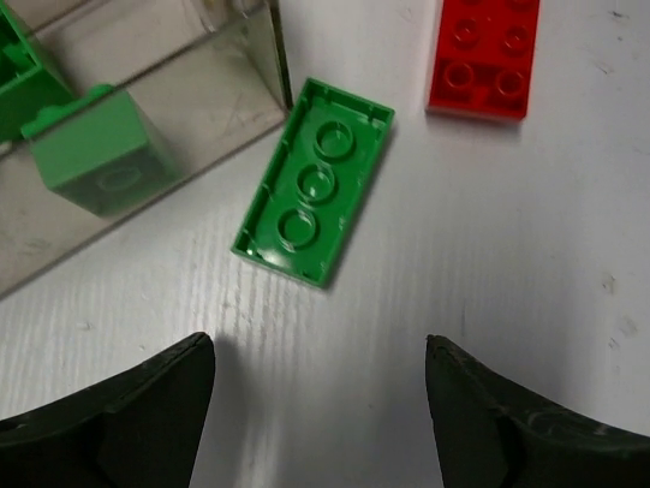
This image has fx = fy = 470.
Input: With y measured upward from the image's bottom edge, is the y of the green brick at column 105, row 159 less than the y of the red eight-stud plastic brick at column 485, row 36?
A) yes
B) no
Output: A)
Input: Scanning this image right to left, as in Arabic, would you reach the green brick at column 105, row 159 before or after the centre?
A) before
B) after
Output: B)
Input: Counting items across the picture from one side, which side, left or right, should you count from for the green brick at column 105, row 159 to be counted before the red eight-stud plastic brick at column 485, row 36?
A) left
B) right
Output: A)
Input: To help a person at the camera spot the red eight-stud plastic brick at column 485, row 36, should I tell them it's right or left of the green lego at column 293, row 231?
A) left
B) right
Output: B)
